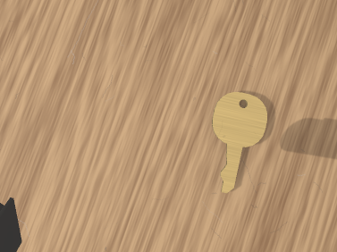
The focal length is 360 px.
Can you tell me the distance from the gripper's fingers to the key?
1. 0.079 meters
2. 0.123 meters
1.
